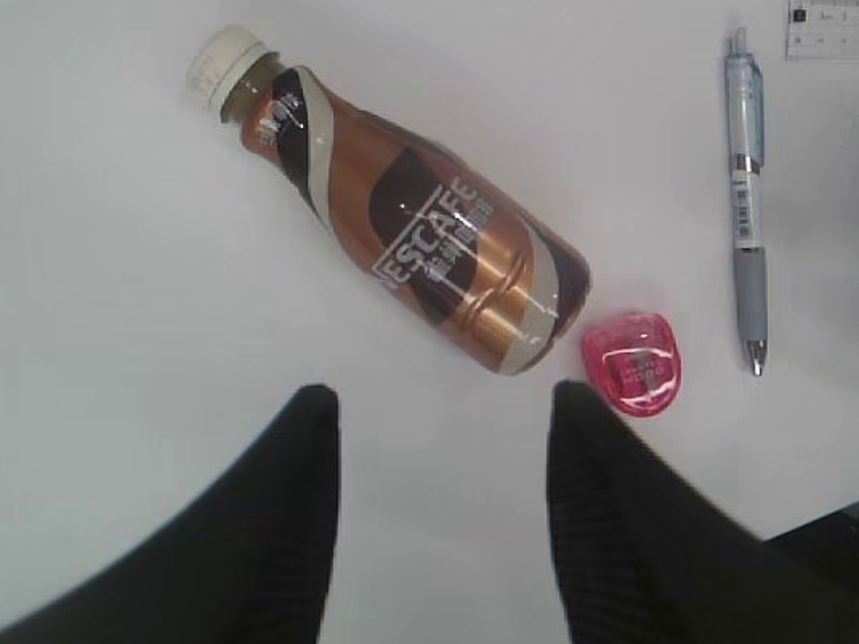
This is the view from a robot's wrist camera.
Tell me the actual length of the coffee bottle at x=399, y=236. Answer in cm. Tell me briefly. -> Around 16.4 centimetres, longest side.
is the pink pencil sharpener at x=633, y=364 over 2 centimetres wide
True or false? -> True.
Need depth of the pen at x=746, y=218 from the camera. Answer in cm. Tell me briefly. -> It's roughly 33.9 centimetres from the lens.
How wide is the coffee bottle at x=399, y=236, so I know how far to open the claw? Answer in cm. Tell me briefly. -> Close to 5.0 centimetres.
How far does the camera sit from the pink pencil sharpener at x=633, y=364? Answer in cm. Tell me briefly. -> Roughly 32.6 centimetres from the viewpoint.
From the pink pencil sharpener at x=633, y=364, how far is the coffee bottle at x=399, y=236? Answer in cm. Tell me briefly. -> My estimate is 11.9 centimetres.
